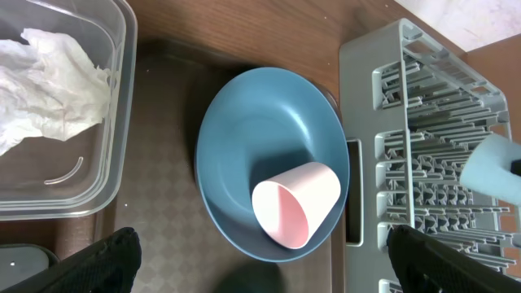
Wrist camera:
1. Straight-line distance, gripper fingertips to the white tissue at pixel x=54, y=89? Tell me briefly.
roughly 6 inches
